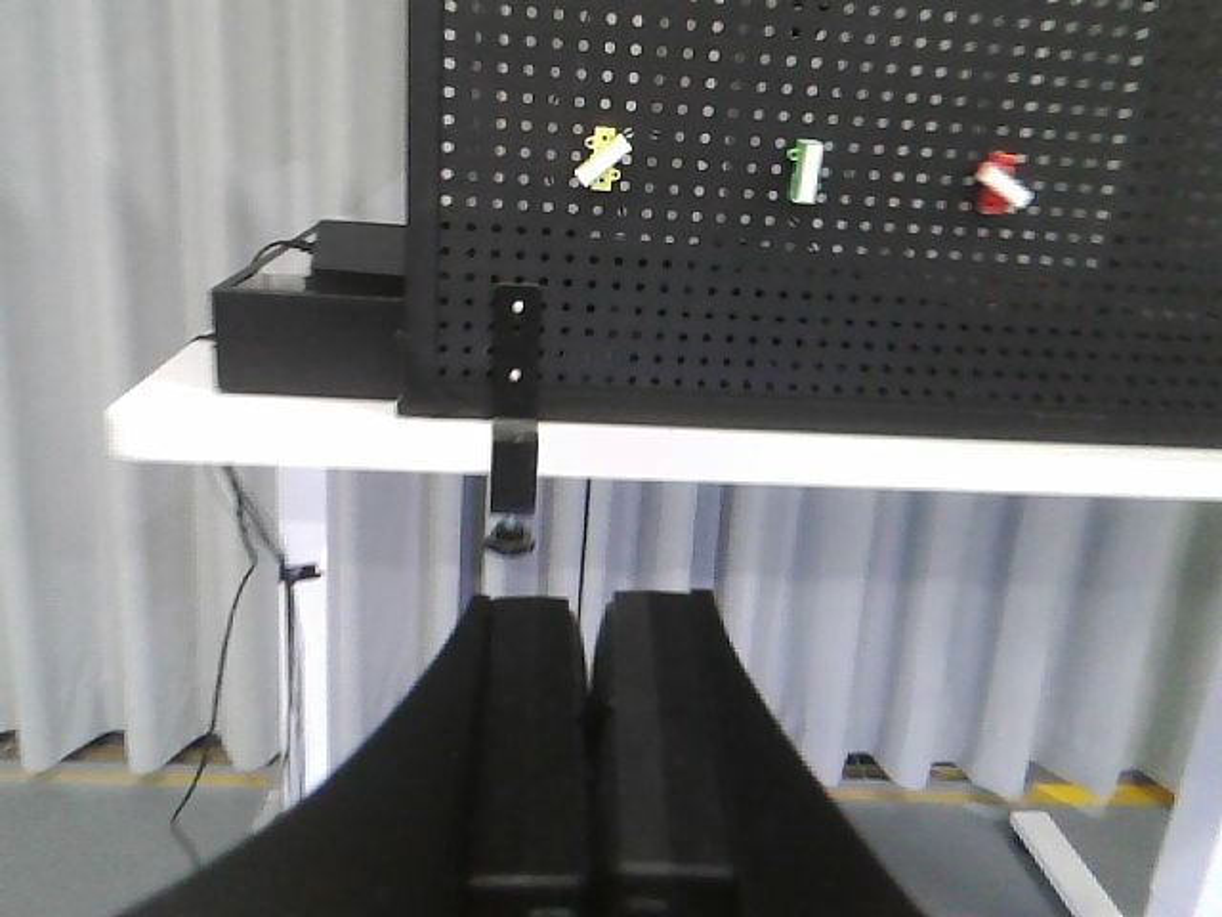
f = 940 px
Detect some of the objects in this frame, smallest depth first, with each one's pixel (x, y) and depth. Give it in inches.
1. yellow and white clip: [608, 146]; 23.2 in
2. green and white clip: [806, 155]; 23.3 in
3. red and white clip: [1001, 191]; 23.8 in
4. black pegboard: [997, 218]; 25.0 in
5. black box: [333, 329]; 25.5 in
6. white curtain: [149, 148]; 49.7 in

